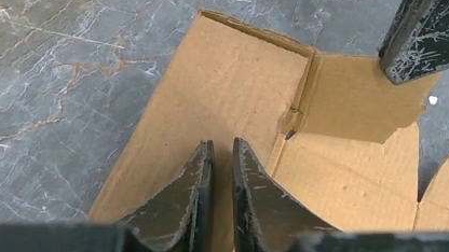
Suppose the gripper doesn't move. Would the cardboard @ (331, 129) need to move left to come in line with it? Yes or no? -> Yes.
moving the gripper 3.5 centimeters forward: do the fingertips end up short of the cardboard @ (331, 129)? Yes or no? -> Yes.
